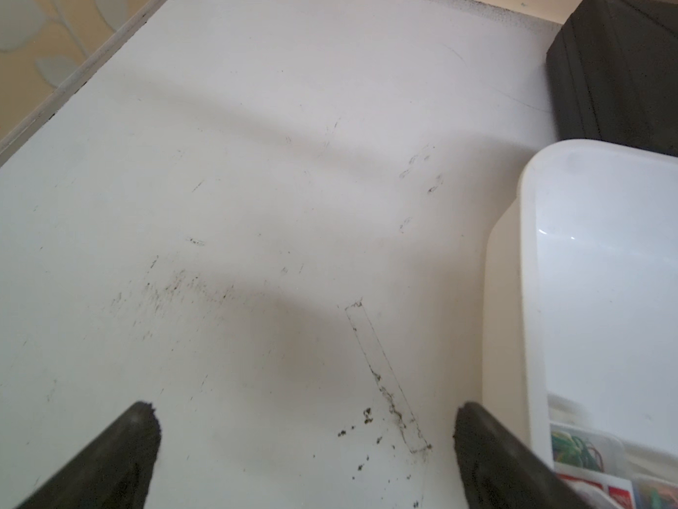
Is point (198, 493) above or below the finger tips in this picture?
below

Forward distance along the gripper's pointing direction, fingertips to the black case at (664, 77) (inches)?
7.7

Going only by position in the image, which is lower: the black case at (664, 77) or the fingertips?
the fingertips

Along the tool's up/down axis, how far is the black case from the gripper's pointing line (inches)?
3.0 up

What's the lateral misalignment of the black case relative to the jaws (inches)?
10.0 to the right

